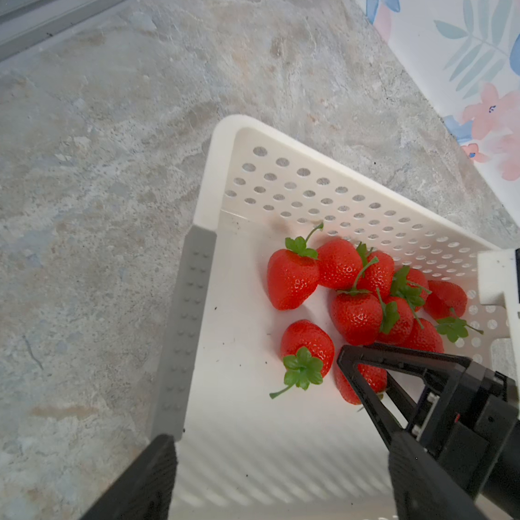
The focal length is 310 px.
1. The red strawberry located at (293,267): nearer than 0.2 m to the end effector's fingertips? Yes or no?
Yes.
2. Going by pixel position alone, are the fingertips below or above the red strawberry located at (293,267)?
The fingertips appear below the red strawberry located at (293,267) in the picture.
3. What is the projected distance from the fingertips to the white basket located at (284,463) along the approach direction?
Roughly 0.07 m ahead of the tips.
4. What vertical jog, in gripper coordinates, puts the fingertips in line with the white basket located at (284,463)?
It's 0.12 m down.
